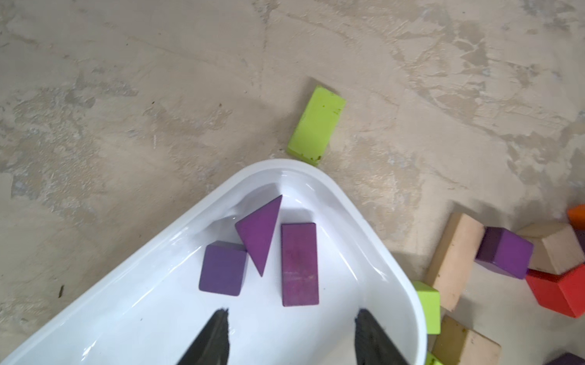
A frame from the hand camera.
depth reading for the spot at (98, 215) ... 21 cm
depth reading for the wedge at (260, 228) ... 19 cm
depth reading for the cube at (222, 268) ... 18 cm
